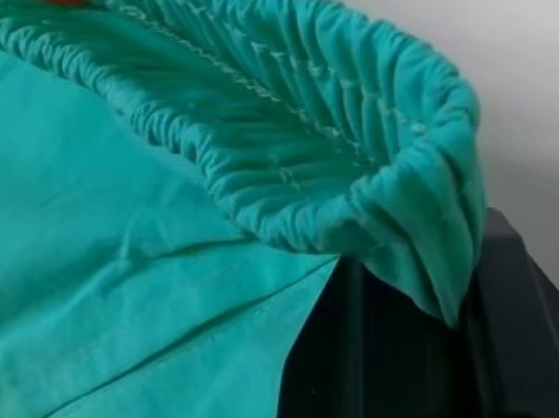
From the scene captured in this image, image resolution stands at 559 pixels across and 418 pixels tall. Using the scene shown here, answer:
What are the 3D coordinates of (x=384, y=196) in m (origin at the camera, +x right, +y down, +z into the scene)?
(0.010, -0.001, 0.062)

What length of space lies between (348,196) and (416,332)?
0.015 meters

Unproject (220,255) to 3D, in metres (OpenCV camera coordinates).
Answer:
(-0.009, 0.008, 0.113)

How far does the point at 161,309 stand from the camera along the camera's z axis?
11.6cm

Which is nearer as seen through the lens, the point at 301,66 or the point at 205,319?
the point at 301,66

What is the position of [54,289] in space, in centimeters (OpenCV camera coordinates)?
(-4.1, 1.4, 12.8)

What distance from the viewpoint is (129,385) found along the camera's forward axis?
0.117 m

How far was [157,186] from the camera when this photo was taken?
0.394 ft

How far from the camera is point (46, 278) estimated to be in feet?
0.423

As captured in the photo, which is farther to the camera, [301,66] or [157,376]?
[157,376]

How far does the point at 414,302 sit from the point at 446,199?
0.011m

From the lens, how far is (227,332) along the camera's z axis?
11.1 centimetres

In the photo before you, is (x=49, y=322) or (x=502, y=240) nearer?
(x=502, y=240)

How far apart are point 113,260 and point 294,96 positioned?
0.051m

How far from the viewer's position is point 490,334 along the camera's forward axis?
62 millimetres

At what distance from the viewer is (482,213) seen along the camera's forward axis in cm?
6.6

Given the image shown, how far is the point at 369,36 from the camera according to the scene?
0.072m

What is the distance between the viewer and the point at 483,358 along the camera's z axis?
0.061 metres

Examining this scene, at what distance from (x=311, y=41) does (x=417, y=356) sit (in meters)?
0.038

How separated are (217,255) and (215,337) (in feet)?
0.044

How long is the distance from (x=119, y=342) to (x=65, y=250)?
2.1 centimetres
